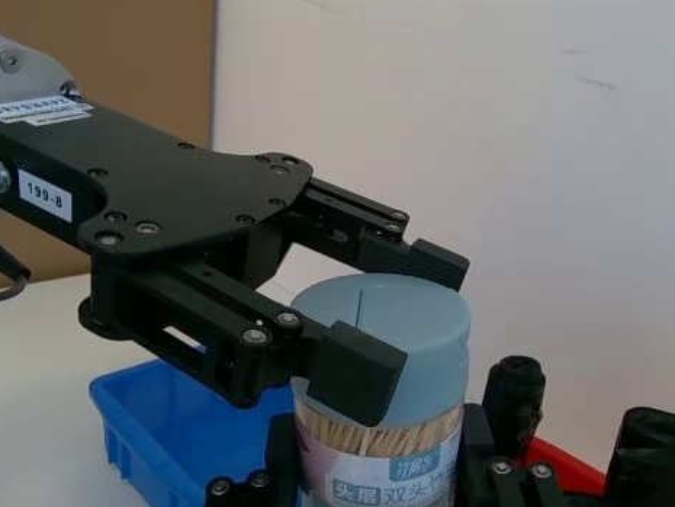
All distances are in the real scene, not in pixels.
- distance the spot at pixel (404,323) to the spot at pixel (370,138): 21.8 in.
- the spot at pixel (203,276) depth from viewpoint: 5.2 in.
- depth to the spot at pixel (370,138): 26.2 in.
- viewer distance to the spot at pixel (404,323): 5.3 in.
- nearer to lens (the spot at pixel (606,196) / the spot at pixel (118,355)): The spot at pixel (606,196).
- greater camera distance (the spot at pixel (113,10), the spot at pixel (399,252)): The spot at pixel (113,10).
